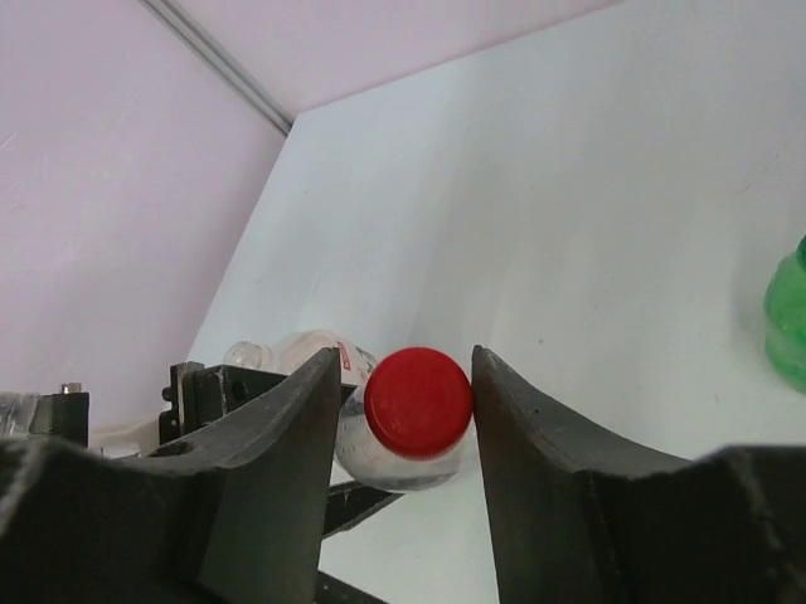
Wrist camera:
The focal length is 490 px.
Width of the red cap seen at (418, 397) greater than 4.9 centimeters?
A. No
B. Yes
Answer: A. No
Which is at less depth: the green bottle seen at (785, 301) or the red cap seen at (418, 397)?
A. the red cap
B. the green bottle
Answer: A. the red cap
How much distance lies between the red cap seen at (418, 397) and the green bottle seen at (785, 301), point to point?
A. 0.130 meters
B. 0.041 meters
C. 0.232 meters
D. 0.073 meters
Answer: C. 0.232 meters
